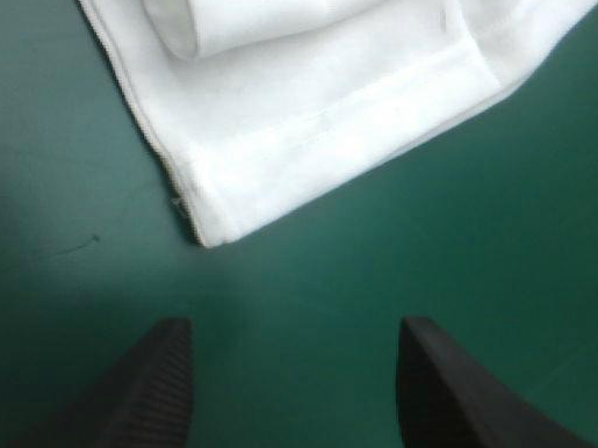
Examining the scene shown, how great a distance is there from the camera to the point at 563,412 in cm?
22.2

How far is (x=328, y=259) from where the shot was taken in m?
0.172

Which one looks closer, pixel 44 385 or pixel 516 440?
pixel 516 440

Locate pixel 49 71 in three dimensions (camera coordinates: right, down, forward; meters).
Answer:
(-0.059, -0.036, 0.136)

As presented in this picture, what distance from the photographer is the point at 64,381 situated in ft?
0.453

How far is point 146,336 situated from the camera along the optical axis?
106 mm

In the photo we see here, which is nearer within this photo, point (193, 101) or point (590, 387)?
point (193, 101)

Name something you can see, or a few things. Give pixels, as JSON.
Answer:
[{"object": "T-shirt", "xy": [310, 109]}]

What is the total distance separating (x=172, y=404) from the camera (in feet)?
0.338

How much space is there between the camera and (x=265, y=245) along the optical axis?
0.162 m

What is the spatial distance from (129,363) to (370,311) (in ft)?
0.322

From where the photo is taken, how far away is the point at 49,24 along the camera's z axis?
0.446 ft

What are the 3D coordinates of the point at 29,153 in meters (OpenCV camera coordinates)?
(-0.063, -0.017, 0.134)

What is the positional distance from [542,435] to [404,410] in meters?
0.041

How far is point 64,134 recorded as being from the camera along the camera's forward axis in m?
0.138

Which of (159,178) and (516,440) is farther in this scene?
(159,178)

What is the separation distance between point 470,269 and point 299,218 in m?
0.069

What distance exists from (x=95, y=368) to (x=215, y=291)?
3.5cm
